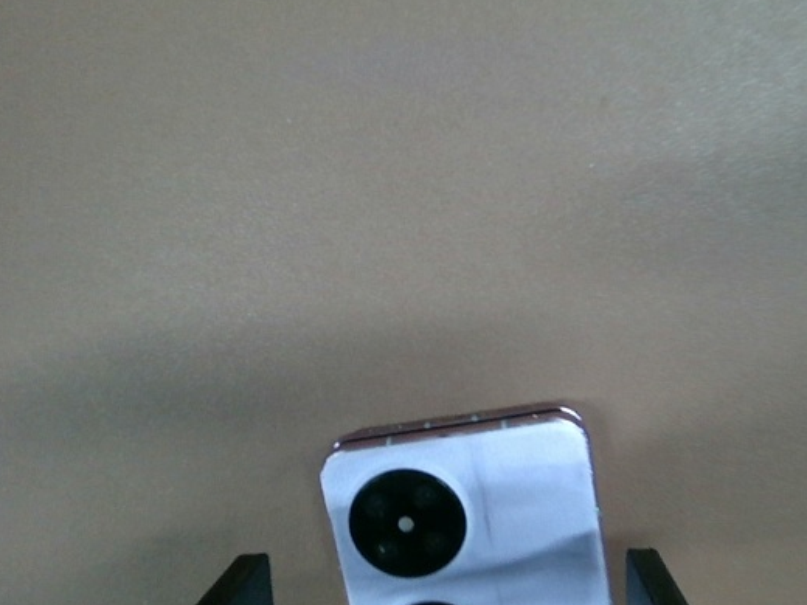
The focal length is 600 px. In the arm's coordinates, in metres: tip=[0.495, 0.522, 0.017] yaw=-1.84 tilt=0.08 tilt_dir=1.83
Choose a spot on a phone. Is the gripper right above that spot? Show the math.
Phone: pixel (464, 574)
Where the gripper would land: (449, 560)
Error right in the picture ≈ 0.004 m
Error up in the picture ≈ -0.003 m
Picture right, in the arm's axes = (cos(yaw), sin(yaw)) = (cos(-1.84), sin(-1.84)) = (-0.266, -0.964)
Picture up, in the arm's axes = (-sin(yaw), cos(yaw)) = (0.964, -0.266)
Move = error right · picture right + error up · picture up = 0.004 · (-0.266, -0.964) + (-0.003) · (0.964, -0.266) = (-0.004, -0.003) m
Goal = tip + move = (0.495, 0.522) + (-0.004, -0.003) = (0.491, 0.519) m
Length of the move = √((-0.004)² + (-0.003)²) = 0.005 m
Lined up (within 0.02 m)? 0.005 < 0.02, so yes
